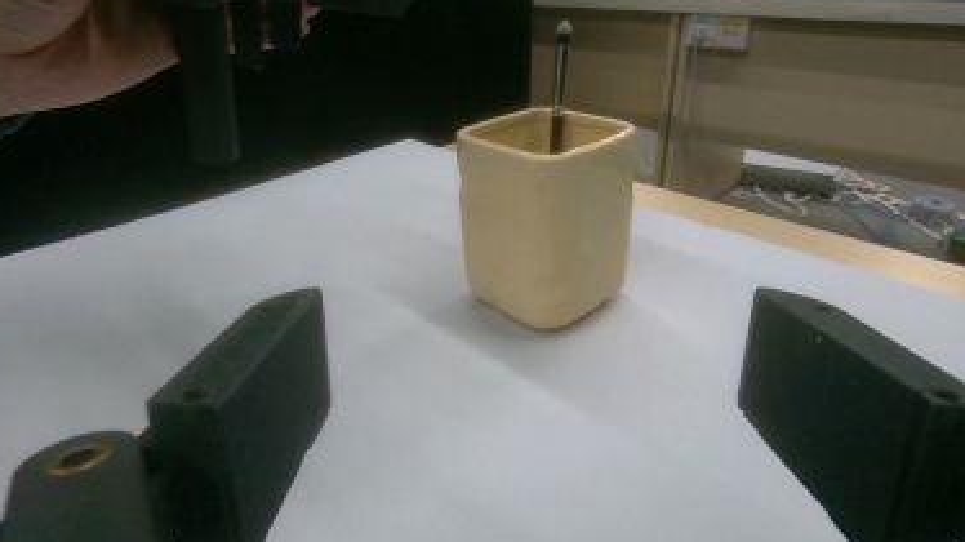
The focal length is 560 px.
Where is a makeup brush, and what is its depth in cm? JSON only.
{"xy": [556, 114], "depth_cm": 35.6}
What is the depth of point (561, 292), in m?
0.319
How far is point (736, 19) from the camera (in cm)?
145.9
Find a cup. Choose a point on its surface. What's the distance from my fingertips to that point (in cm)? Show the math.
Where the fingertips would meet: at (526, 313), depth ≈ 11.2 cm
Cup: at (545, 202), depth ≈ 28.9 cm
Ahead = object depth − fingertip depth = 28.9 − 11.2 = 17.7 cm
Right of the fingertips ≈ 2.4 cm
Down from the fingertips ≈ -4.7 cm
Distance = √(ahead² + right² + down²) = √(17.7² + 2.4² + (-4.7)²) = 18.5 cm
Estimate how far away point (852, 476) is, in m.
0.075
